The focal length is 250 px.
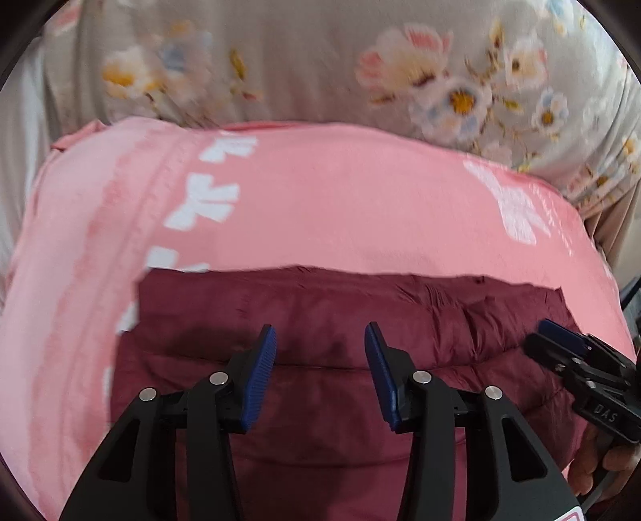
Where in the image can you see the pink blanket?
(341, 200)

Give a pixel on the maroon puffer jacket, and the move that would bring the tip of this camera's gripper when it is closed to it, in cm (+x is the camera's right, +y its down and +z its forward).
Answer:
(344,361), offset (1.6, 3.0, 3.5)

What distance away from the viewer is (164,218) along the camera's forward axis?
0.285 meters

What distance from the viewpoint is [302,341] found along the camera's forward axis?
0.554ft

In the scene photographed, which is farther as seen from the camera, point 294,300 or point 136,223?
point 136,223

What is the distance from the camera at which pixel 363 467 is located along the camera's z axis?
0.121 m

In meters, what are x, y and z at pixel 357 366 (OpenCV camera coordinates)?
(0.025, 0.069, 0.165)

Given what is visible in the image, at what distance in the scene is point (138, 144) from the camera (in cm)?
30.7

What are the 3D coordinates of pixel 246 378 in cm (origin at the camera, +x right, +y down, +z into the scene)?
(-2.6, 3.8, 7.7)

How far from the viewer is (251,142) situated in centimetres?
40.6

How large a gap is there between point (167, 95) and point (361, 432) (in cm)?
62.3

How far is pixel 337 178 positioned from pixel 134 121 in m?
0.455

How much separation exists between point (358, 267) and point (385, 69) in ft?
1.249

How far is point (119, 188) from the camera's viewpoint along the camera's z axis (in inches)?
10.42

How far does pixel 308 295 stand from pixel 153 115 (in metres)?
0.540

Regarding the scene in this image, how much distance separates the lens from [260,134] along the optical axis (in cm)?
43.2

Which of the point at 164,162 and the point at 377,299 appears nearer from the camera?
the point at 377,299

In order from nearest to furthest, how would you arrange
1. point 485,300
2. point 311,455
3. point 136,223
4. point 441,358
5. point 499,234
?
point 311,455, point 441,358, point 485,300, point 136,223, point 499,234

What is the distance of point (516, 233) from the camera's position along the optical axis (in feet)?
1.245
